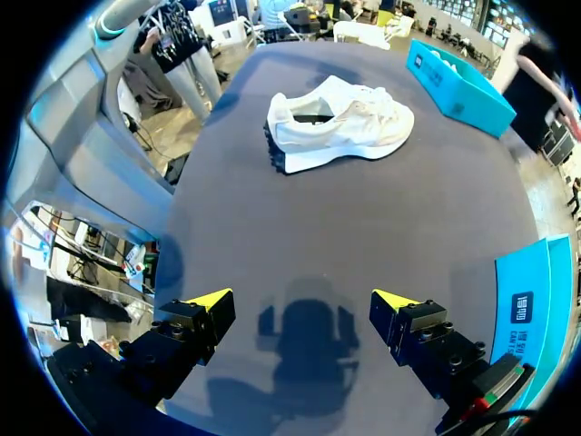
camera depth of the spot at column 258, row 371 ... 8.0 inches
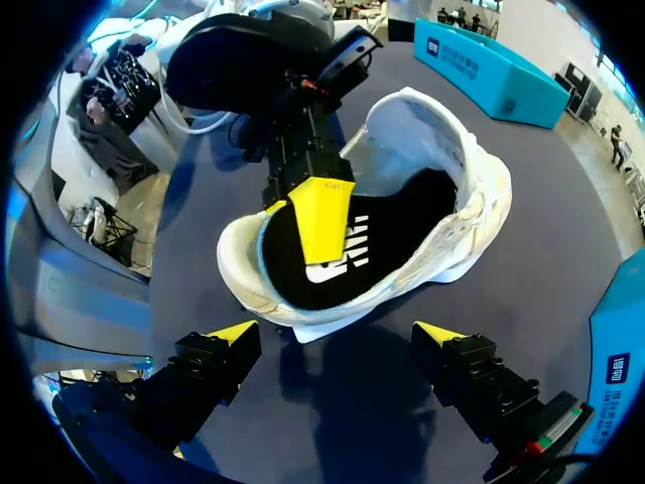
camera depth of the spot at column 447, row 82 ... 13.3 inches
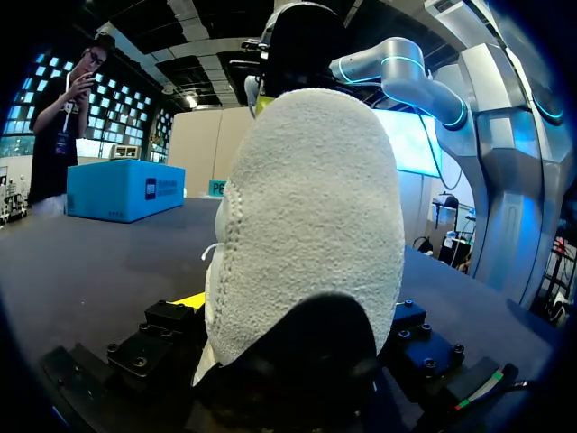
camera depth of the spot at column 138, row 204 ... 13.6 inches
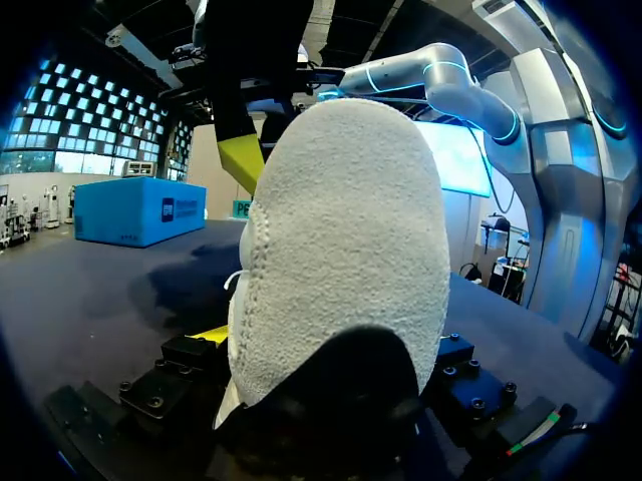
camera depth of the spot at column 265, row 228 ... 2.5 inches
